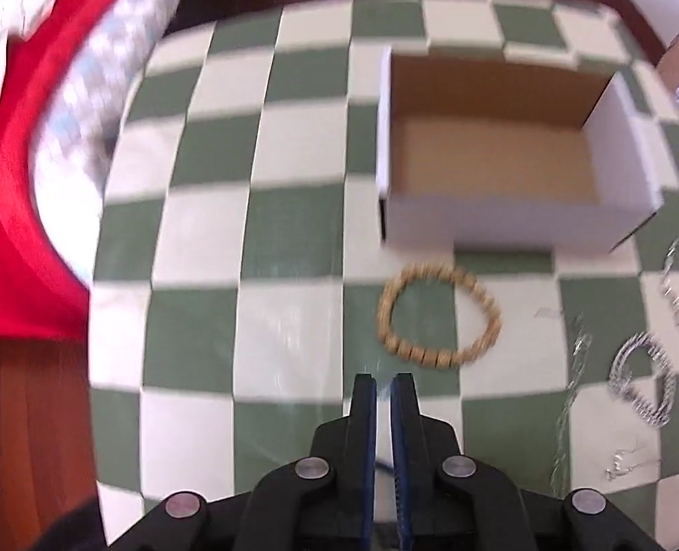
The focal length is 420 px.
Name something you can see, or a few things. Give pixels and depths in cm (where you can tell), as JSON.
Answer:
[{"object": "open white cardboard box", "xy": [499, 217], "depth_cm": 23.6}, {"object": "red cover", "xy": [43, 93], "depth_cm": 33.8}, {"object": "thick silver chain bracelet", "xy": [640, 381]}, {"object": "green-and-cream checkered table", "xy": [215, 251], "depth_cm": 30.2}, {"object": "thin chain", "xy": [572, 386]}, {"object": "wooden bead bracelet", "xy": [441, 316]}]

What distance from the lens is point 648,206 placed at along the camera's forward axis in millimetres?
204

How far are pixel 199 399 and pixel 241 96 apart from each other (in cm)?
26.0

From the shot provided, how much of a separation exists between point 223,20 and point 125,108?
899mm

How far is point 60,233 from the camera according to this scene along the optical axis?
352 mm

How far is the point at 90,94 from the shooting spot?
1.234 ft

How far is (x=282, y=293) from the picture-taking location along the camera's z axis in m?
0.285

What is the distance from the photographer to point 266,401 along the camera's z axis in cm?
26.4

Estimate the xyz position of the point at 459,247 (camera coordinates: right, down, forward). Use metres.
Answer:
(0.083, -0.019, 0.281)

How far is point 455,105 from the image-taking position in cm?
30.0

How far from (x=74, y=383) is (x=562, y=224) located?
0.903 meters

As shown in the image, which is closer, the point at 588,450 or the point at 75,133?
the point at 588,450

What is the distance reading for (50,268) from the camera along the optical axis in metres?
0.369

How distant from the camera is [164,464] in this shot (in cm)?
25.7

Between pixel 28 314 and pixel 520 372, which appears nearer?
pixel 520 372

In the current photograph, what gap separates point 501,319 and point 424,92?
17.7 cm

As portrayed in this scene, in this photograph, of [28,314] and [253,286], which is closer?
[253,286]

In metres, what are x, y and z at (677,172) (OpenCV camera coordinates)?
(0.304, -0.095, 0.279)
